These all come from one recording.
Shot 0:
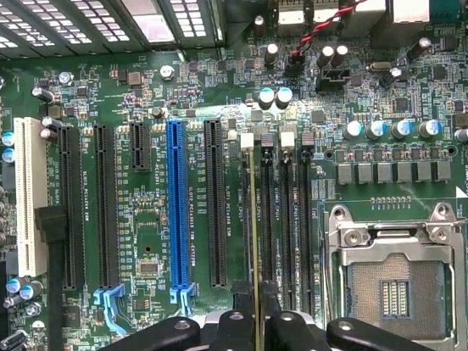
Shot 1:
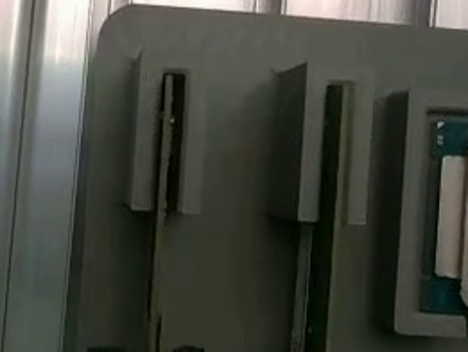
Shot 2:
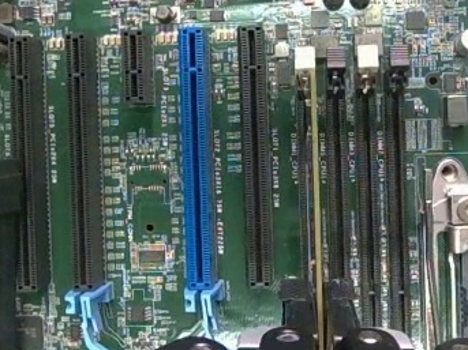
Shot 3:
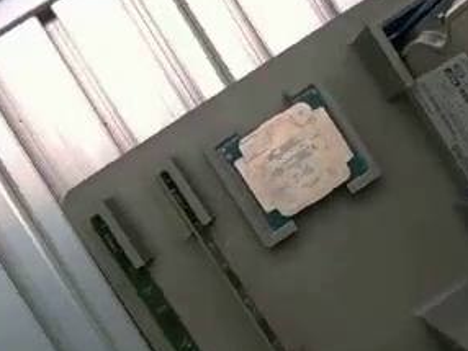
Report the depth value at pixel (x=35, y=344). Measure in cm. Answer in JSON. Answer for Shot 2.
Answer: {"answer_cm": 20.9}
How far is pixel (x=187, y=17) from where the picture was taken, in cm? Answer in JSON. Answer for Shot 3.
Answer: {"answer_cm": 32.1}
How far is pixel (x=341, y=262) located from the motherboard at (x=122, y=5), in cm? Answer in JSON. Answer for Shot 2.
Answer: {"answer_cm": 12.2}
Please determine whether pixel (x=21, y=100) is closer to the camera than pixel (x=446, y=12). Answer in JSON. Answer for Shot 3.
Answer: {"answer": false}
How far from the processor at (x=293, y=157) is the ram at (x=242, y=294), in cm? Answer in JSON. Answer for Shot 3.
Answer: {"answer_cm": 7.0}
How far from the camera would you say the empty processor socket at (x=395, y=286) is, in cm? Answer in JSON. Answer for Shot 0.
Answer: {"answer_cm": 17.9}
